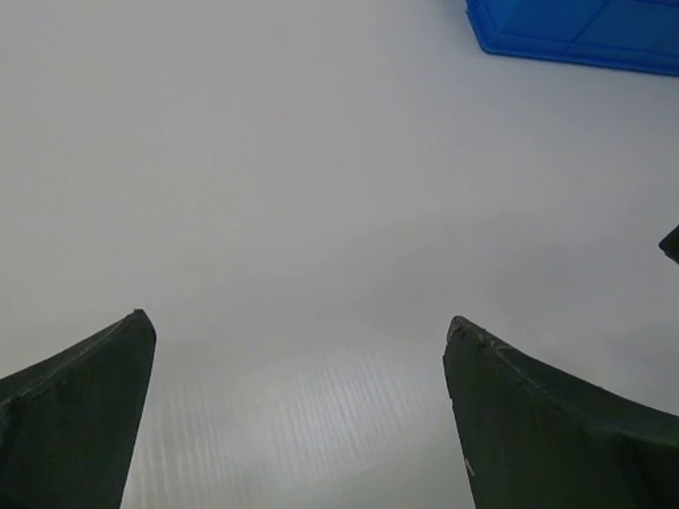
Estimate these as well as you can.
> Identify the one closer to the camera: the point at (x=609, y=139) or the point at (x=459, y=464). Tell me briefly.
The point at (x=459, y=464), by the look of it.
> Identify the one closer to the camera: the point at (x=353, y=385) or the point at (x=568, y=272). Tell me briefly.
The point at (x=353, y=385), by the look of it.
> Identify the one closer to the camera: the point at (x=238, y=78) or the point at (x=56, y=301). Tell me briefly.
The point at (x=56, y=301), by the look of it.
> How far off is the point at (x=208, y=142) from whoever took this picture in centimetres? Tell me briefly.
Estimated at 33.0 centimetres.
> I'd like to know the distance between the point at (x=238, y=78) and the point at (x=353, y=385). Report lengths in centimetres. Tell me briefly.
I'd say 22.4 centimetres.
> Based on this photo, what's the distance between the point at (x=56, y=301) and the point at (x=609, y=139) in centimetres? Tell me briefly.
45.0 centimetres or so.
